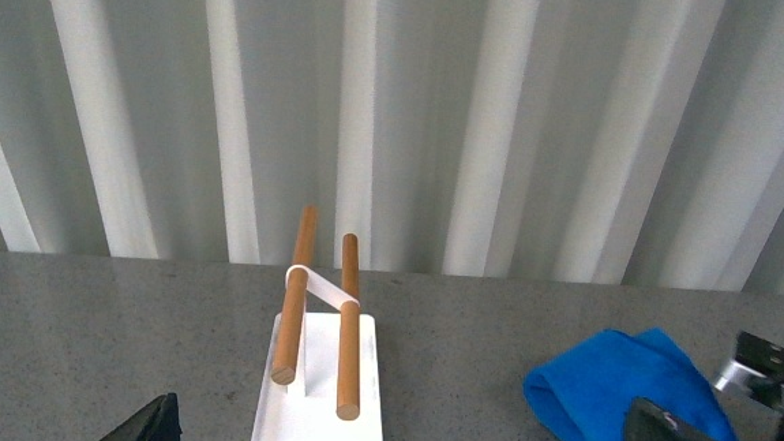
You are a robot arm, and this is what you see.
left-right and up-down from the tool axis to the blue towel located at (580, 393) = Right by 6.3 inches; down by 7.3 inches
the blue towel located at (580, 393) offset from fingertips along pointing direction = 9.1 inches
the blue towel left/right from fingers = Right by 6.3 inches
